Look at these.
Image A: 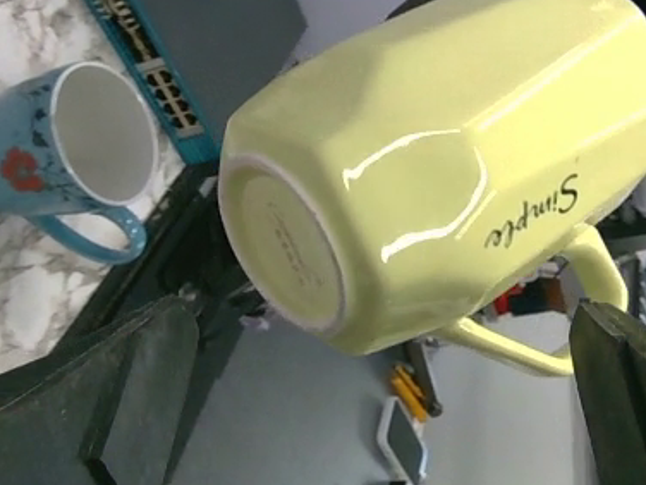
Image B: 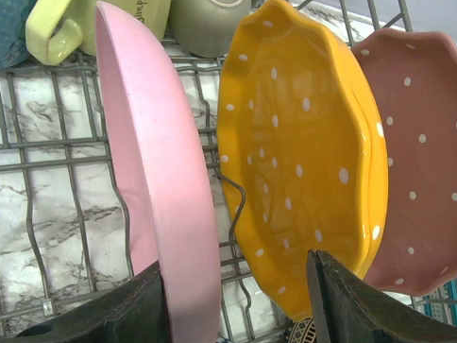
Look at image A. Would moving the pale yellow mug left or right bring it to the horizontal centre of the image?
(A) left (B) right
(A)
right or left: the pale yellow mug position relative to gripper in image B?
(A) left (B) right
(A)
